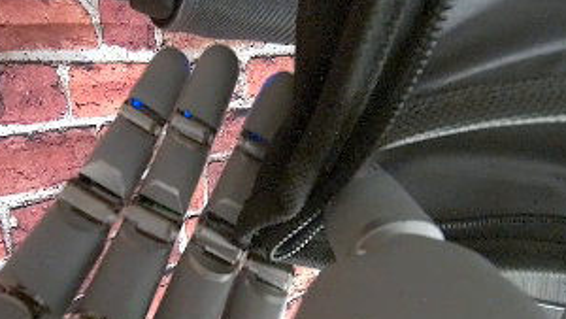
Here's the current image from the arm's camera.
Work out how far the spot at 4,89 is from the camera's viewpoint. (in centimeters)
43.2 cm.
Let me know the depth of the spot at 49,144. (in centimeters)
47.4 cm.
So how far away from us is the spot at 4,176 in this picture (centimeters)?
43.3 cm.
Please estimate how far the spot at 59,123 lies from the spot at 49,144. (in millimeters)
26 mm.
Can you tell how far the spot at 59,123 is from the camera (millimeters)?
483 mm.
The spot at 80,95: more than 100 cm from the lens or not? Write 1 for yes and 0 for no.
0
